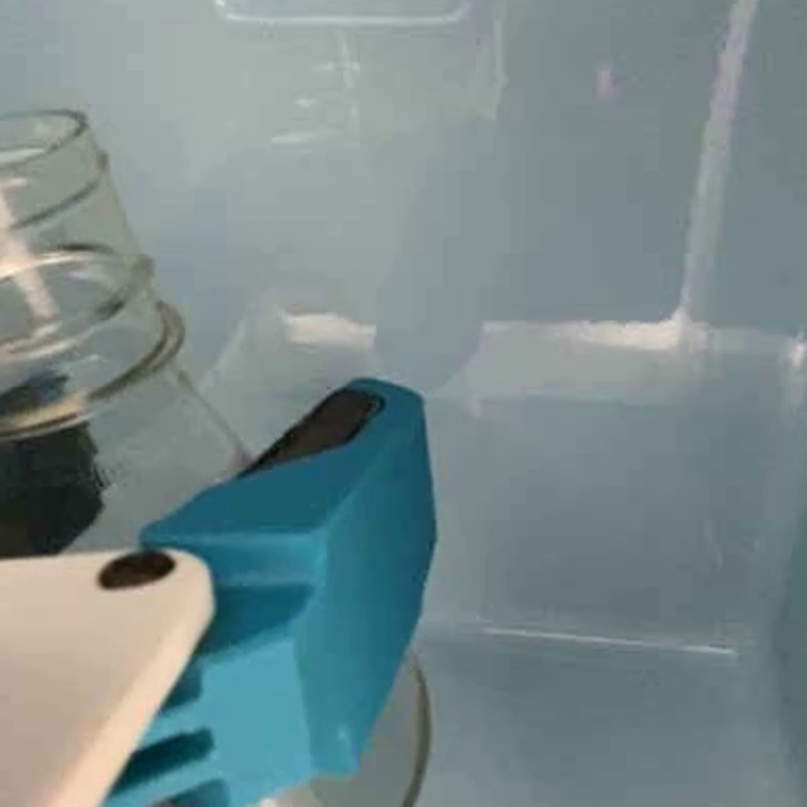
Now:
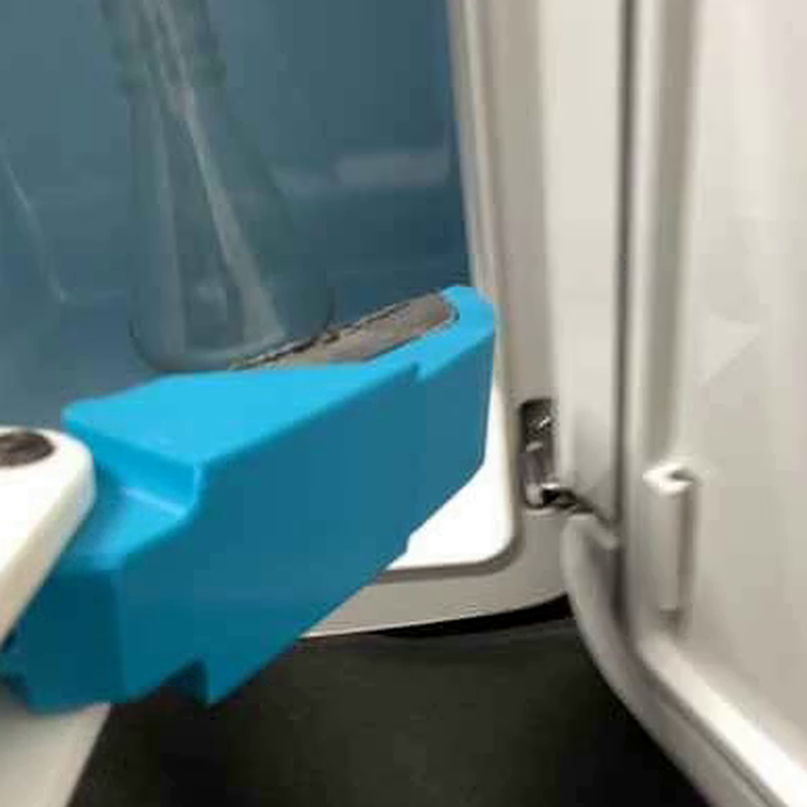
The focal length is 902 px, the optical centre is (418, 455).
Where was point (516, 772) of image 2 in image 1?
out of view
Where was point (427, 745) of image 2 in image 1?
out of view
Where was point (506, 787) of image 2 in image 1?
out of view
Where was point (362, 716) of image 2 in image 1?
out of view
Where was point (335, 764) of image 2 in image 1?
out of view
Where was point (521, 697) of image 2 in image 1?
out of view
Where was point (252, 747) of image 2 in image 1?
out of view
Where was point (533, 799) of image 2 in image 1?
out of view
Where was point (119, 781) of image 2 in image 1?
out of view
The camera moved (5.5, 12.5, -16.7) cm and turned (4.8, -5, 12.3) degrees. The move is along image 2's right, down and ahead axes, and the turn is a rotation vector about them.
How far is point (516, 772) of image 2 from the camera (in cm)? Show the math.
In image 1: out of view, so can't triangulate
Depth ≈ 21.4 cm
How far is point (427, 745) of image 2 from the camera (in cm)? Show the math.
In image 1: out of view, so can't triangulate
Depth ≈ 22.4 cm
